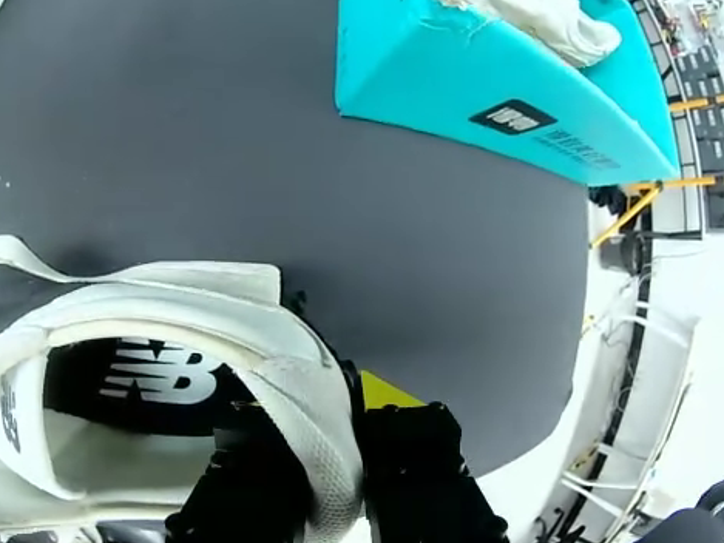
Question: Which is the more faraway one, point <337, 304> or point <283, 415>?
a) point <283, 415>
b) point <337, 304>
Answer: b) point <337, 304>

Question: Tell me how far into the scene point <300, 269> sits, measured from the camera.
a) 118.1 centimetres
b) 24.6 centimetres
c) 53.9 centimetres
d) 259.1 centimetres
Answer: b) 24.6 centimetres

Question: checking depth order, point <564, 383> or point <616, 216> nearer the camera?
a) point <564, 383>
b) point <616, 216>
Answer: a) point <564, 383>

